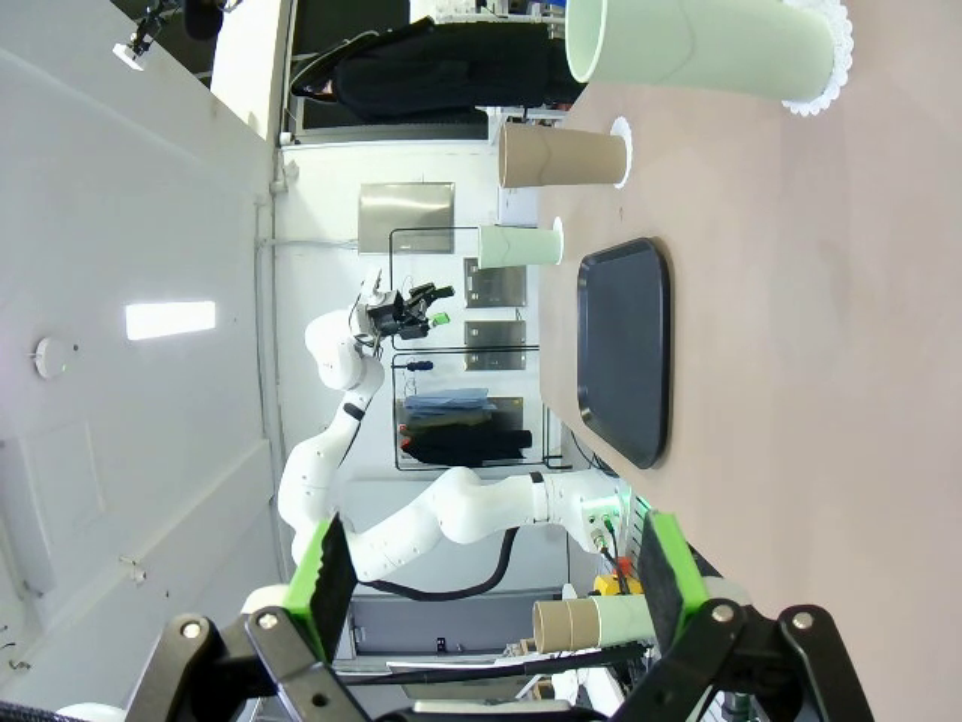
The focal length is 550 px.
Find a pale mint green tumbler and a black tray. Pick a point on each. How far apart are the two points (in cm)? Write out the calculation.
Pale mint green tumbler: at (767, 48), depth ≈ 24.4 cm
Black tray: at (623, 279), depth ≈ 67.1 cm
Gap across the image ≈ 6.5 cm
Depth gap = 67.1 - 24.4 = 42.7 cm
Distance = sqrt(gap across the image^2 + depth gap^2) = sqrt(6.5^2 + 42.7^2) = 43.2 cm
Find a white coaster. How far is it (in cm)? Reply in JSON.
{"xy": [844, 23], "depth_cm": 22.9}
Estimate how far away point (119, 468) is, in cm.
199.8
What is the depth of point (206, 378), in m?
3.028
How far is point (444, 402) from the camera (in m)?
4.323
